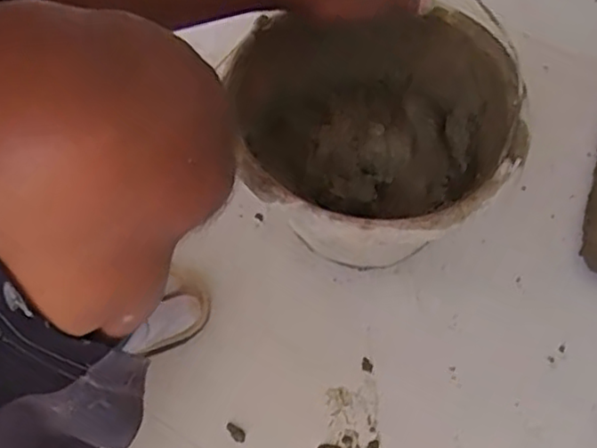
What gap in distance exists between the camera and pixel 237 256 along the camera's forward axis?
0.689 metres

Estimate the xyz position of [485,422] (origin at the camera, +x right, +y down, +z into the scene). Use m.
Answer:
(0.167, 0.177, 0.588)

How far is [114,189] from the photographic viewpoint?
0.251m

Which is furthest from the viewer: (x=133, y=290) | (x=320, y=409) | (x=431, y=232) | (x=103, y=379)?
(x=320, y=409)

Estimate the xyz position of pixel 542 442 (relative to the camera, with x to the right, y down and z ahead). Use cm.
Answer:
(21.5, 19.2, 57.8)

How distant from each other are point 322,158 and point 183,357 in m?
0.225

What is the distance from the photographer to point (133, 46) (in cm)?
26.1

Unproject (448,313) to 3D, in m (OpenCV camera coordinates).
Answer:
(0.145, 0.086, 0.643)

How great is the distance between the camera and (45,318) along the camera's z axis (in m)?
0.274

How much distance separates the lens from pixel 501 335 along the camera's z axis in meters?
0.631

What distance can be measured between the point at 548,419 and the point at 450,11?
0.376 metres

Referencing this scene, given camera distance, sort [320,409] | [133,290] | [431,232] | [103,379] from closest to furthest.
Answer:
[133,290]
[103,379]
[431,232]
[320,409]

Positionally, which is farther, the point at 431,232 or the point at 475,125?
the point at 475,125

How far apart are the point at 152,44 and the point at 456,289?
462 mm

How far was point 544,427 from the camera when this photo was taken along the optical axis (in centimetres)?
58.4

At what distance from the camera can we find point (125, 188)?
0.831 feet

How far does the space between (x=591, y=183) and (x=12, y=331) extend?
61.3cm

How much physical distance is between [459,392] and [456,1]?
0.354m

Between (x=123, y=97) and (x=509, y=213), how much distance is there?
0.528 metres

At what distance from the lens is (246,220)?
0.706m

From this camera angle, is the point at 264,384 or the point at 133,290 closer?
the point at 133,290

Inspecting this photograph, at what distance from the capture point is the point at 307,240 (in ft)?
2.215
